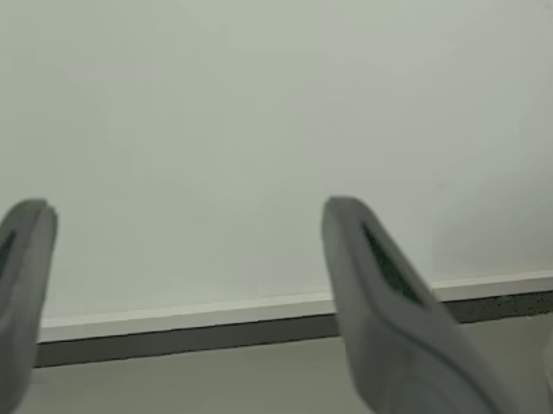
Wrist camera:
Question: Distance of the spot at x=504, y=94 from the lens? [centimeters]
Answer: Close to 77.9 cm.

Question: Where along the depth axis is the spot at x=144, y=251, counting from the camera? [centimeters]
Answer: Estimated at 73.8 cm.

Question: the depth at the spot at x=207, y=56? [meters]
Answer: Around 0.645 m.

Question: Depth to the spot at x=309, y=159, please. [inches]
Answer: Around 29.3 in.

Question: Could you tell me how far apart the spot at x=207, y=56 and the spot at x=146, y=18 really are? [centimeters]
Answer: It's about 7.3 cm.

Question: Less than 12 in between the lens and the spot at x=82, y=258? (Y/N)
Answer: N

